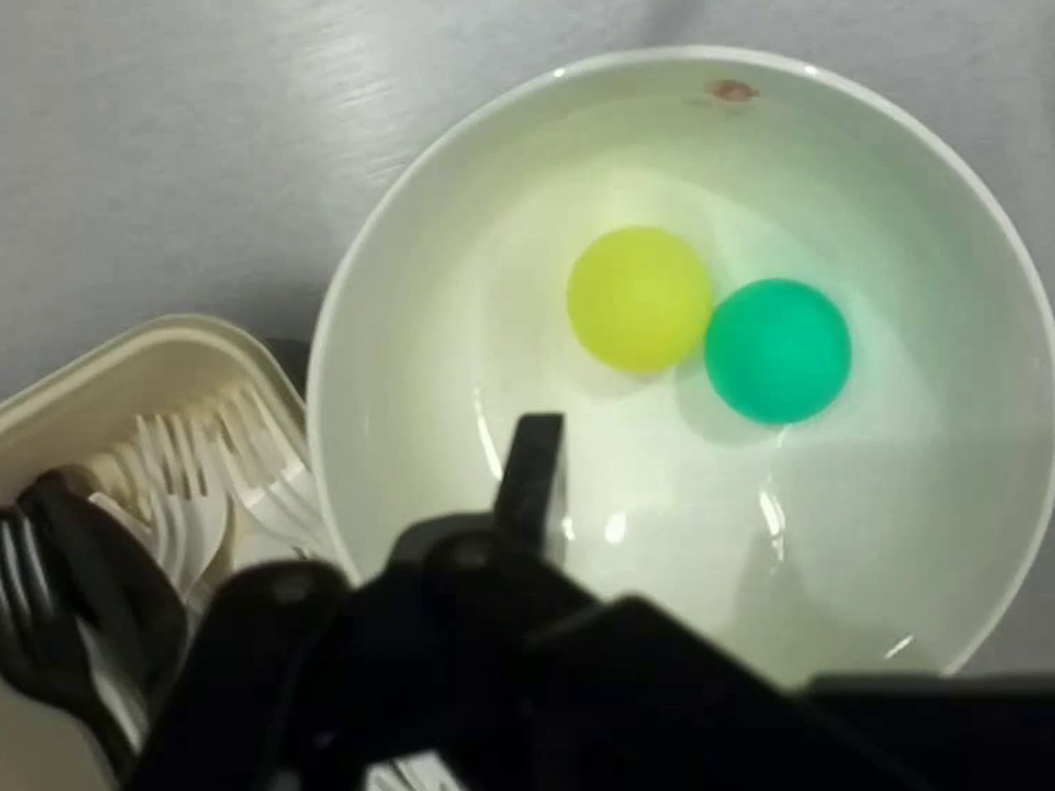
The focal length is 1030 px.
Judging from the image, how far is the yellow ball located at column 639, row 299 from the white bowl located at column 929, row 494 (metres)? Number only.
0.093

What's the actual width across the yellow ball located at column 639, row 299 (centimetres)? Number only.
3.9

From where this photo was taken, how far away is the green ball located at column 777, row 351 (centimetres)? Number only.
26.9

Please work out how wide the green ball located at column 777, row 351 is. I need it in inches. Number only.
1.5

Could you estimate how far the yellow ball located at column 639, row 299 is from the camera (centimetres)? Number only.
27.3

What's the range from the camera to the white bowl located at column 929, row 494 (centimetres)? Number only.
27.5

